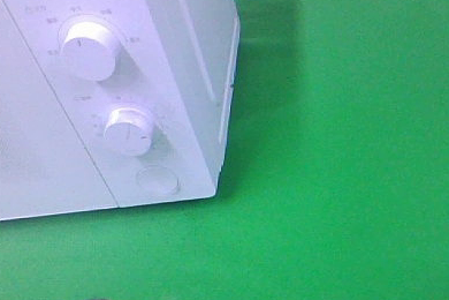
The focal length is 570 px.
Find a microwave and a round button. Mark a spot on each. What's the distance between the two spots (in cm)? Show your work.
Microwave: pixel (67, 54), depth ≈ 38.0 cm
Round button: pixel (90, 49), depth ≈ 37.8 cm
Difference across the image ≈ 1.6 cm
Depth difference = 38.0 − 37.8 = 0.2 cm
Straight-line distance = √(difference across the image² + depth difference²) = √(1.6² + 0.2²) = 1.6 cm
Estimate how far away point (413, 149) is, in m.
0.530
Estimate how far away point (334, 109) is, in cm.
58.5
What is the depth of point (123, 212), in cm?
52.7
